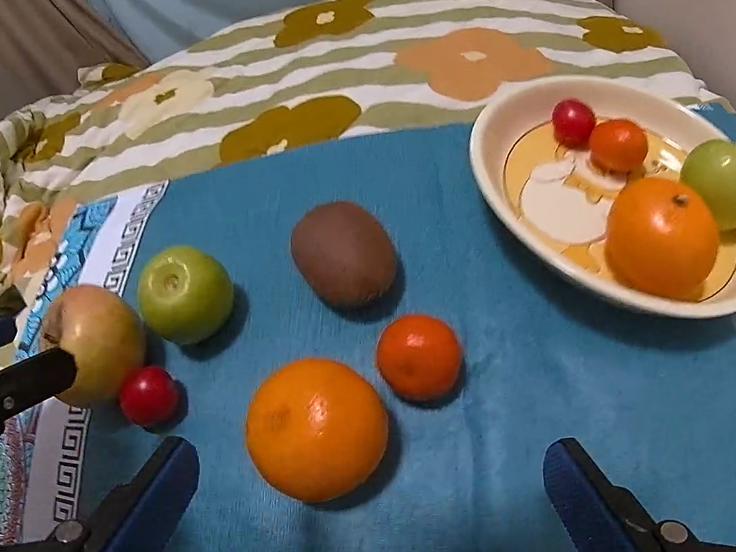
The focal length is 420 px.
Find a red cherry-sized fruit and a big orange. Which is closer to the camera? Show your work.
Red cherry-sized fruit: pixel (148, 393), depth ≈ 19.3 cm
Big orange: pixel (317, 430), depth ≈ 14.5 cm
Comparison: 14.5 < 19.3
Closer to the camera: big orange
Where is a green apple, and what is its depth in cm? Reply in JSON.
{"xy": [185, 289], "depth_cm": 19.5}
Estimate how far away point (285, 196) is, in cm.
27.6
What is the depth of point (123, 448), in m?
0.206
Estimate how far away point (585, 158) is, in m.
0.230
